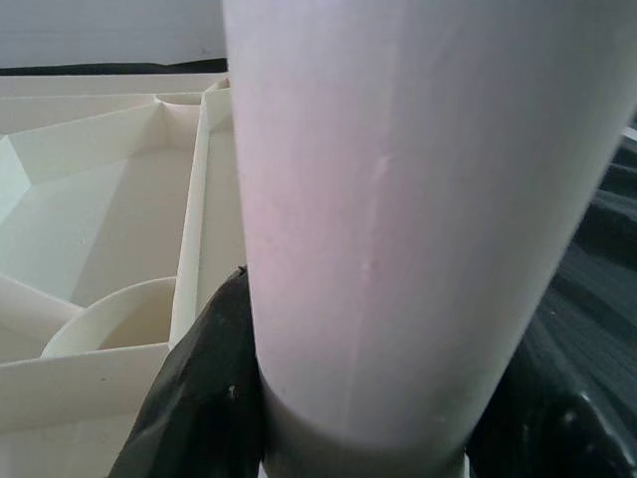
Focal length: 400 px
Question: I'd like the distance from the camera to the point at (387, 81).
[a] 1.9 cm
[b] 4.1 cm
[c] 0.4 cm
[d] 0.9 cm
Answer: [b]

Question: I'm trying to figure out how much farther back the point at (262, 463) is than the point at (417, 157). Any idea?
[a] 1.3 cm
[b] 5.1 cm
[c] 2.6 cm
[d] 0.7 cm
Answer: [c]

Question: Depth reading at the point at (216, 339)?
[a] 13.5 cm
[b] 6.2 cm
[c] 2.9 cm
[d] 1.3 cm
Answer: [b]

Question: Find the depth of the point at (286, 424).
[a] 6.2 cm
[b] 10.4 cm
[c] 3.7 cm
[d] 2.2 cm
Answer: [a]

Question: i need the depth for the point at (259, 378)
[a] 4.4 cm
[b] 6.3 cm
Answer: [b]

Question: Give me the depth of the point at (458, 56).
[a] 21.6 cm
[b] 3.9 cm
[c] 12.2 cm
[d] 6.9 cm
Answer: [b]

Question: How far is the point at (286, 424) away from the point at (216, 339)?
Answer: 1.7 cm.

